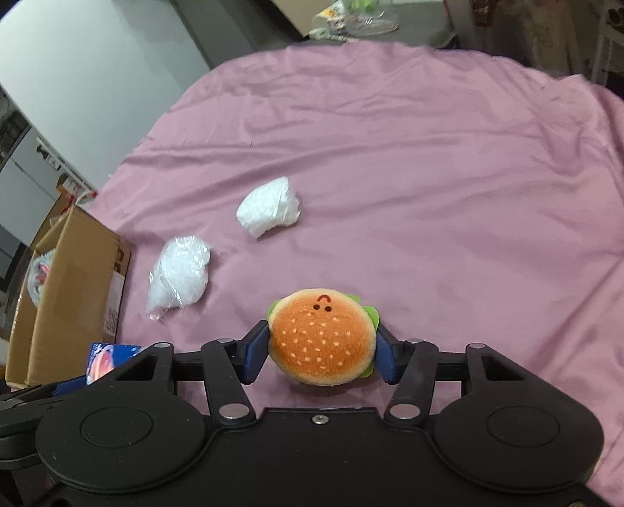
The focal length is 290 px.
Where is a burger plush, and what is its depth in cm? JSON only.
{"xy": [323, 335], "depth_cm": 10.9}
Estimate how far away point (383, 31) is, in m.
0.441
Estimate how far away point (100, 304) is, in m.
0.218
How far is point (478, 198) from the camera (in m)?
0.183
